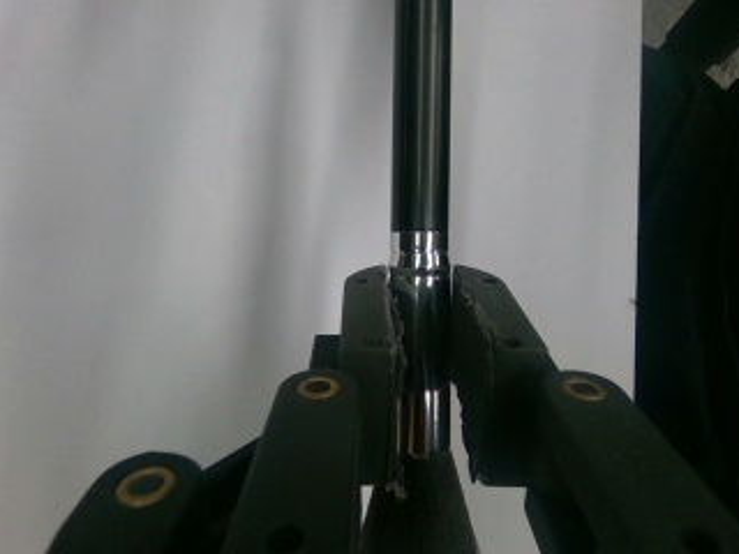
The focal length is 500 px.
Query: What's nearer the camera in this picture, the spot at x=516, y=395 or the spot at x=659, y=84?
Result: The spot at x=516, y=395
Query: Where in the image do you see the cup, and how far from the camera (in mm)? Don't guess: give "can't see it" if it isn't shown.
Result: can't see it
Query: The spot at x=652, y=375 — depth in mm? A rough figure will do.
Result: Approx. 279 mm
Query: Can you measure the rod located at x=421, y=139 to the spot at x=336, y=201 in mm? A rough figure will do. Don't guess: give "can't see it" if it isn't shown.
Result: Approx. 94 mm
